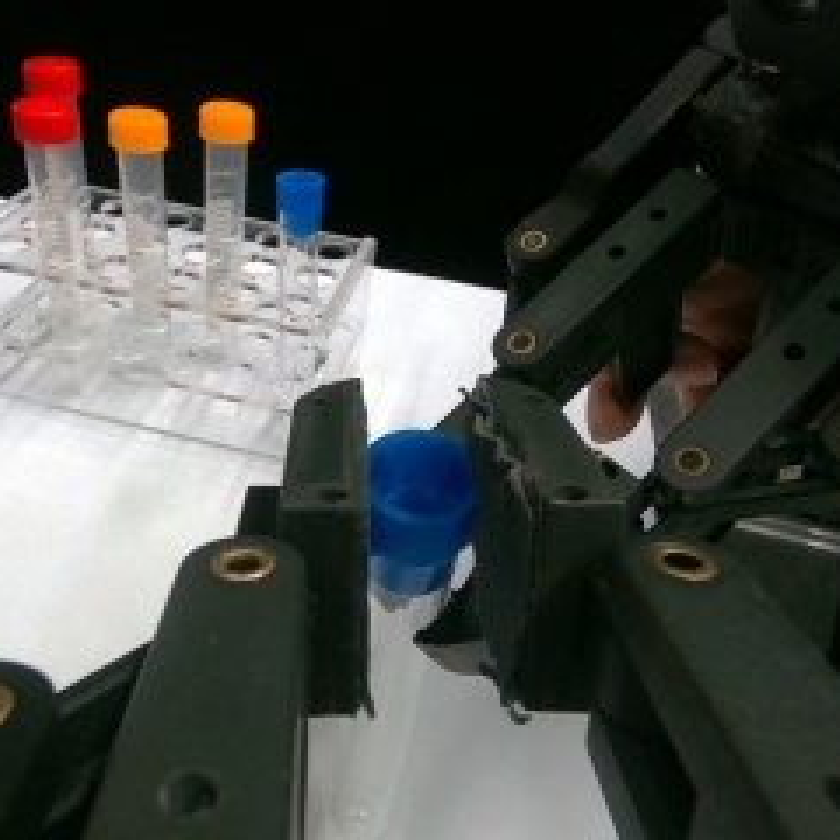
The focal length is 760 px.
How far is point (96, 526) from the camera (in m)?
0.28
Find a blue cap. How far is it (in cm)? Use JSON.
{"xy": [421, 477], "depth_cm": 9.9}
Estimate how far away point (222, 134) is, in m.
0.30
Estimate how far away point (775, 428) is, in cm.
10.9
